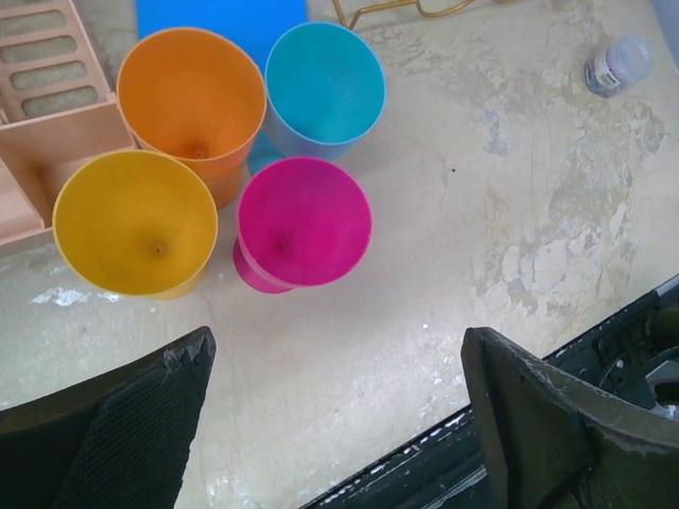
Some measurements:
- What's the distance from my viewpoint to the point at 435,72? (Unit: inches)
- That's 20 inches.
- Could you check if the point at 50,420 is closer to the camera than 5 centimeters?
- no
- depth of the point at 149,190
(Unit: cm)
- 30 centimeters from the camera.
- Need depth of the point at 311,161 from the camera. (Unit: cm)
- I'd say 29 centimeters.
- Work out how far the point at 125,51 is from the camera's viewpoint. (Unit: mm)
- 428 millimeters.
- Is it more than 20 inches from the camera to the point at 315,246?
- no
